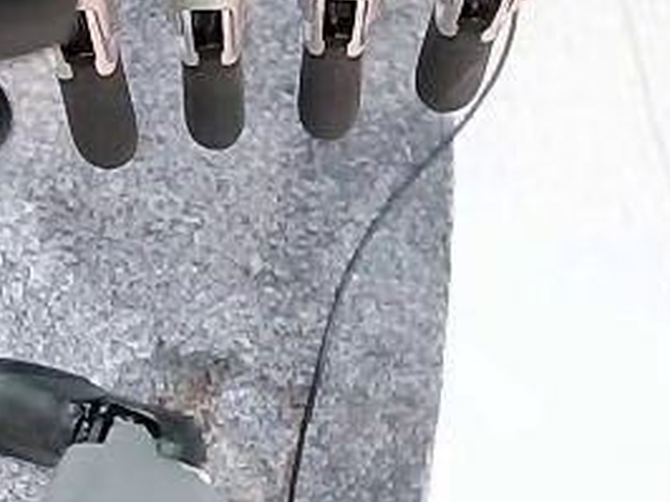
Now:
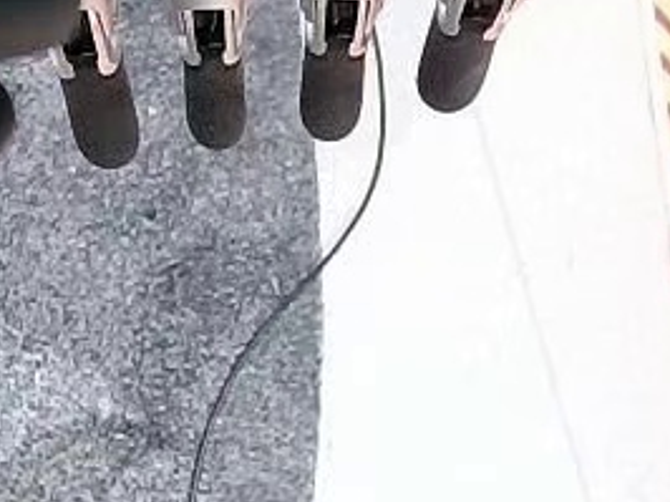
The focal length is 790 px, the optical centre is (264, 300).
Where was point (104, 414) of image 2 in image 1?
[255, 270]
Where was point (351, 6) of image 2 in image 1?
on the gripper
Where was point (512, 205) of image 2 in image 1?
[653, 68]
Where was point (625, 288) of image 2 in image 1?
out of view
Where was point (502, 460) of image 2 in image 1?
[630, 318]
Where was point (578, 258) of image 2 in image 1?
out of view
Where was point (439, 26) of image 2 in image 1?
on the gripper
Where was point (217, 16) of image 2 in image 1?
on the gripper
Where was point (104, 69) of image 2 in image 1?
on the gripper
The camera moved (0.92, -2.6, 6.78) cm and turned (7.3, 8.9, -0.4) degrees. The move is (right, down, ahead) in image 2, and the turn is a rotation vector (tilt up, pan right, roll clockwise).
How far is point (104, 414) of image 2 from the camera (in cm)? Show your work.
Match in image 1: (255, 270)
Lens distortion: small
Corrected for the turn = (255, 270) rotated by (-7.3, -8.9, 0.4) degrees = (131, 371)
Parallax in y = 371 − 414 = -43 px
Pixels from centre = 371 − 300 = 71 px
Depth = (focal length × move down − pixels from centre × move ahead) / parallax = (790 × (-2.6) − 71 × 6.78) / (-43) = (-2054 − 481.38) / (-43) = -2535.38 / (-43) = 59.0 cm
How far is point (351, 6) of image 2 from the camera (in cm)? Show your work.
Match in image 1: it moves with the camera, so can't triangulate
Depth by eye ≈ 15.9 cm
